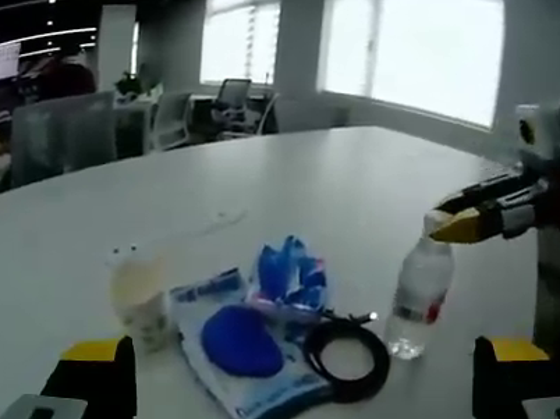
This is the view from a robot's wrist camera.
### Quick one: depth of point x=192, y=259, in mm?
465 mm.

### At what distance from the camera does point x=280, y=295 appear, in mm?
364 mm.

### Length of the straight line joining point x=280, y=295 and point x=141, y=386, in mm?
211 mm.

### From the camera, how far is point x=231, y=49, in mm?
3661 mm.

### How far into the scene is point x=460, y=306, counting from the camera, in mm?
353 mm.

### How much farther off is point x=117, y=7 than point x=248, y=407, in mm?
3591 mm.

